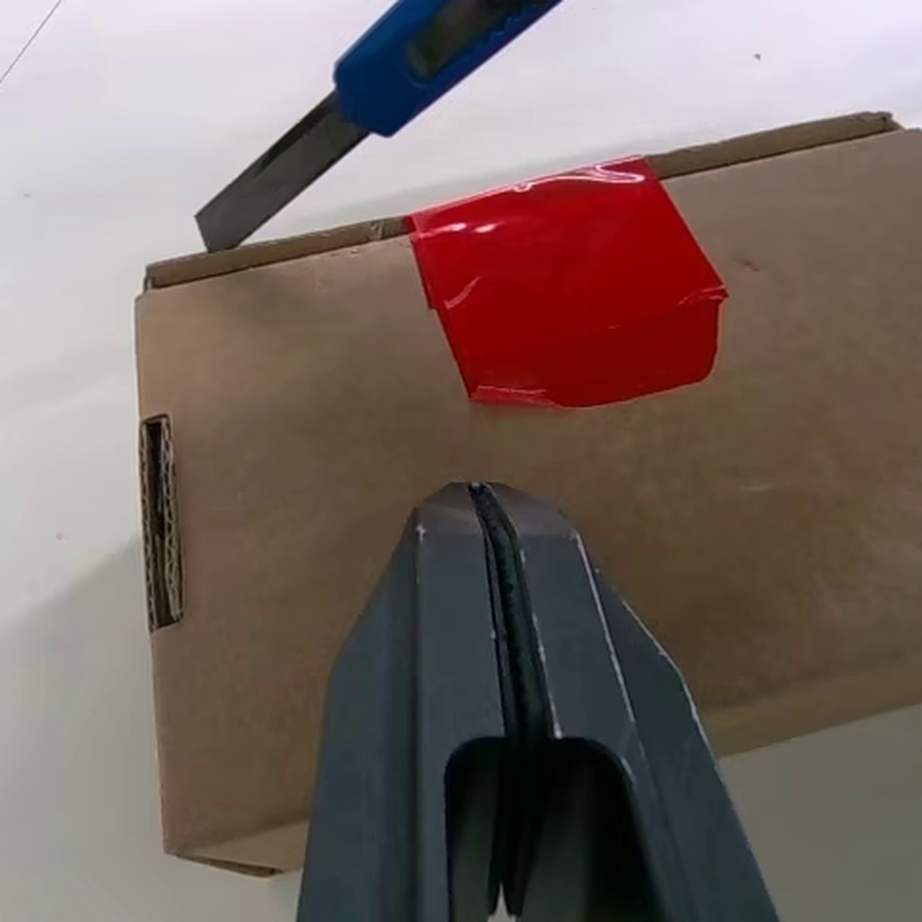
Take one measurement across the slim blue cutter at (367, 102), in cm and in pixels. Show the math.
Actual size ≈ 1.4 cm
Opposite edges: (337, 65), (393, 135)
Apparent size = √((393 − 337)² + (135 − 65)²) = 90 px
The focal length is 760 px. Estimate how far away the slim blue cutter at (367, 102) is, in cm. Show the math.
Distance from the camera = focal length × actual size / apparent size = 760 × 1.4 / 90 = 11.8 cm
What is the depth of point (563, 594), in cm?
6.8
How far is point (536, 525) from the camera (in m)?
0.076
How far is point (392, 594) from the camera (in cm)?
6.9
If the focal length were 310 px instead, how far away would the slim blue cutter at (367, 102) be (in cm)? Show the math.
Distance from the camera = focal length × actual size / apparent size = 310 × 1.4 / 90 = 4.8 cm
